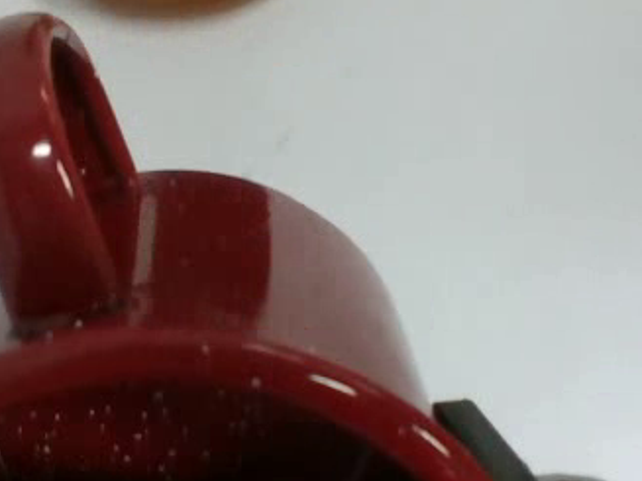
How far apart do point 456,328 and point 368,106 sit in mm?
94

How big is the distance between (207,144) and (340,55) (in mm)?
64

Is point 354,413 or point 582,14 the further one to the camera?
point 582,14

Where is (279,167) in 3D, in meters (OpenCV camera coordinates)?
(-0.016, -0.028, 0.468)

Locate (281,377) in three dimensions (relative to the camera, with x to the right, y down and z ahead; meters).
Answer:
(-0.004, 0.015, 0.130)

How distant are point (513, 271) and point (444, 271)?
0.026m

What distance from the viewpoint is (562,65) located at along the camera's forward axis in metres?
0.482

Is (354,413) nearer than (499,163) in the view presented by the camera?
Yes

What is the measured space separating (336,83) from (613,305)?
137mm

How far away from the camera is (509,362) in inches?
18.01

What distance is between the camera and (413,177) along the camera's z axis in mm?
470

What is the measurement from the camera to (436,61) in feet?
1.574

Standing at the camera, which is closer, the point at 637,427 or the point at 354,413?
the point at 354,413

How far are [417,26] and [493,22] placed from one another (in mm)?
30

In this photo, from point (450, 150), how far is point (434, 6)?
59mm

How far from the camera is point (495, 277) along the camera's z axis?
46.3 centimetres

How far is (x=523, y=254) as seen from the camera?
46.6 cm

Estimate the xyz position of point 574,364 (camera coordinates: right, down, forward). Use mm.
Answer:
(96, 47, 459)

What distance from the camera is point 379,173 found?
1.541ft

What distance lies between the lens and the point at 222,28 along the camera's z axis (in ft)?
1.568

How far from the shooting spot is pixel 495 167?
472 mm
